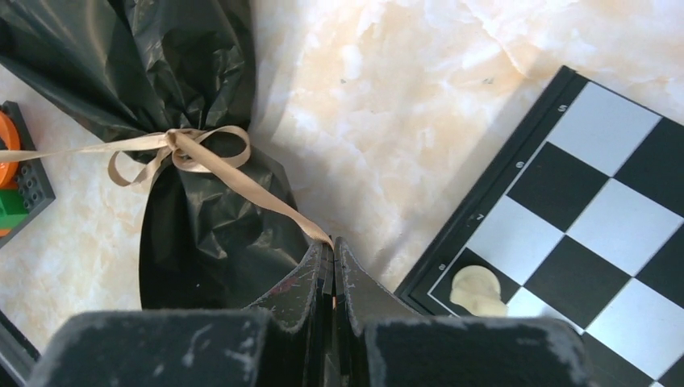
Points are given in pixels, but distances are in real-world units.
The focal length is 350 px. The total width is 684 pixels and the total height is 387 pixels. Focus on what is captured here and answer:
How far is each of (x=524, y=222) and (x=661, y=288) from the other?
67mm

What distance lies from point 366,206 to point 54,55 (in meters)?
0.246

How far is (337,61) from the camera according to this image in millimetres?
262

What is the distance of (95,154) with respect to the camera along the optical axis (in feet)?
1.142

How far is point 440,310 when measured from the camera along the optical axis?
0.201 meters

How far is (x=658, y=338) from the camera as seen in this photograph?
0.548 feet

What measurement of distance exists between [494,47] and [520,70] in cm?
2.3

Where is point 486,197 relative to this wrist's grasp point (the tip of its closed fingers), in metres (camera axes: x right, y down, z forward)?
(0.084, -0.020, 0.044)

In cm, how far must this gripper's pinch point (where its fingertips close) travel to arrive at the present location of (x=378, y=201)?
10.9

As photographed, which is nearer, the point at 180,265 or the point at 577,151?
the point at 577,151

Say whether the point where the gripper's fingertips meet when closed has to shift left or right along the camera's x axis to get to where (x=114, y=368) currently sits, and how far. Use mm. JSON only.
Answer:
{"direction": "left", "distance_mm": 16}

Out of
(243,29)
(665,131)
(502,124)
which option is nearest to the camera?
(665,131)

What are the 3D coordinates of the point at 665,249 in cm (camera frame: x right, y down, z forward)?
(15.6, 2.6, 16.6)

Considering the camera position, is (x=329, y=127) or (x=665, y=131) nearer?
(x=665, y=131)

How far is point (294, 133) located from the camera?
0.900 feet

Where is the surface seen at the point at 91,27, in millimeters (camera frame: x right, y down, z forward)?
(-165, -110, 226)

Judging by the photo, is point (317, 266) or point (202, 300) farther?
point (202, 300)

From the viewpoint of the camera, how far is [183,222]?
24.5 cm

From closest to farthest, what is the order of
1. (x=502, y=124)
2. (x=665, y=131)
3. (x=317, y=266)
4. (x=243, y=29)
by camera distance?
(x=317, y=266) → (x=665, y=131) → (x=502, y=124) → (x=243, y=29)

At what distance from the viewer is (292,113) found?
10.83 inches

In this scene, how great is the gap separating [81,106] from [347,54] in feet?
0.645

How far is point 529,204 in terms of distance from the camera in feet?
0.611

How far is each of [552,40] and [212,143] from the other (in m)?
0.227

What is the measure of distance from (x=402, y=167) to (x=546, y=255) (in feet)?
0.345

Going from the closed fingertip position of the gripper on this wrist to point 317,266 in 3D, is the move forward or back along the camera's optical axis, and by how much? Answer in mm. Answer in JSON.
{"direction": "back", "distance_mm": 44}

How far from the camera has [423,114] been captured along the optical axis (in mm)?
242

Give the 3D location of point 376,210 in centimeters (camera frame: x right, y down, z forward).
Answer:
(2.5, 1.0, 25.3)
